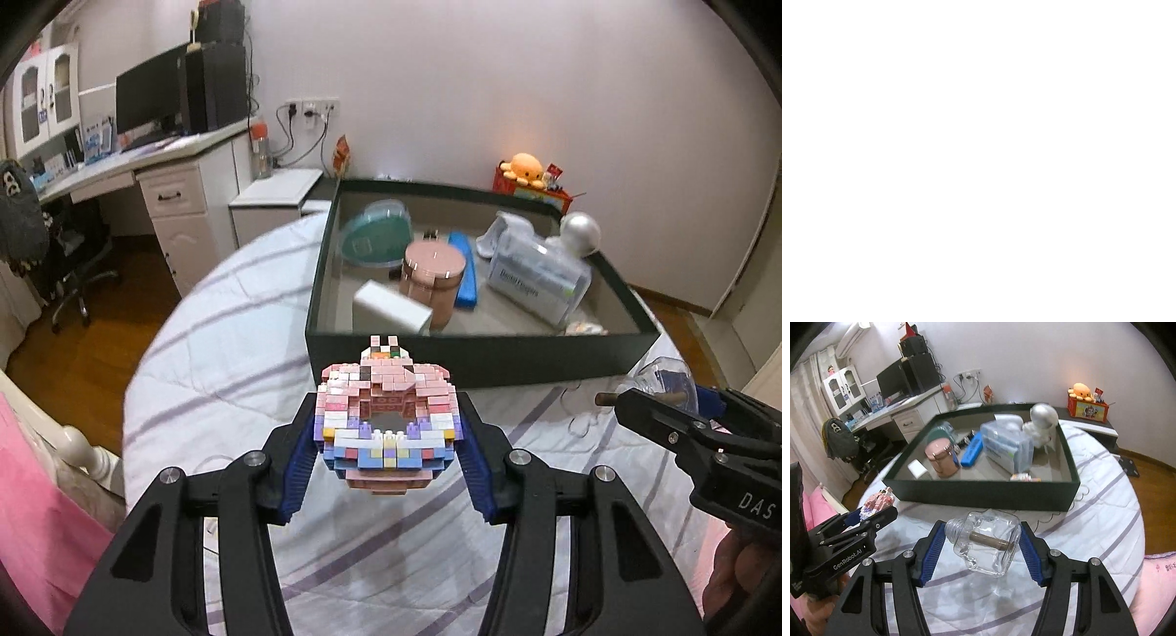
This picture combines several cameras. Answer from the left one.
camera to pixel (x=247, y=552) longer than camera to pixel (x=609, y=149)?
no
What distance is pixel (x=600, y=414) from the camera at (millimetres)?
182 millimetres
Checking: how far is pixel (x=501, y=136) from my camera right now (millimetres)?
1087 millimetres
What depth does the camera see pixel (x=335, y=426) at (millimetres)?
91 millimetres
